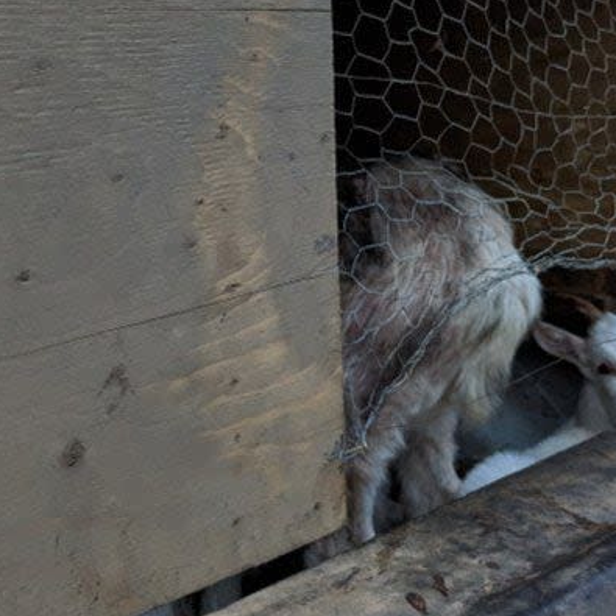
Compare the depth of the surface at (473, 250) and the surface at (36, 287). Which is farther?
(a) the surface at (473, 250) (b) the surface at (36, 287)
=> (a)
Given the surface at (537, 375) and the white goat at (424, 329), return the one closer to the camera.
(a) the surface at (537, 375) (b) the white goat at (424, 329)
=> (b)
Depth to the surface at (16, 214), please.
(a) 0.6 m (b) 1.0 m (c) 1.8 m
=> (b)
Distance from the surface at (16, 214) to the white goat at (424, 329)?
(a) 1.1 m (b) 0.8 m
=> (b)
How far do you reckon the surface at (36, 287) is from the surface at (537, 375)?
(a) 1.6 m (b) 2.3 m (c) 0.7 m (d) 1.1 m
=> (a)
